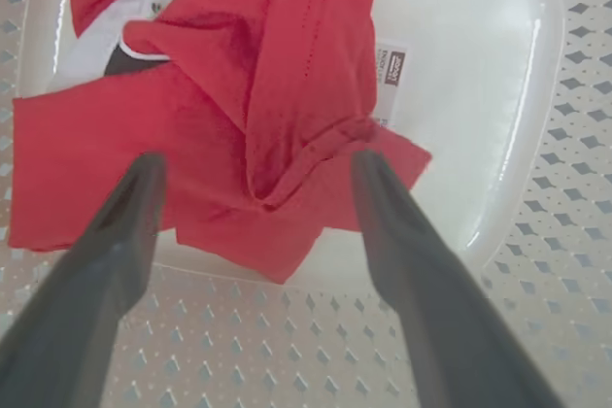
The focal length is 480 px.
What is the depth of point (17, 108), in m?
0.198
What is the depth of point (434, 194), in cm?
25.9
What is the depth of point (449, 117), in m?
0.253
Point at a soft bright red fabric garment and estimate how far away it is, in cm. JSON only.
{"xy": [252, 108], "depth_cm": 18.7}
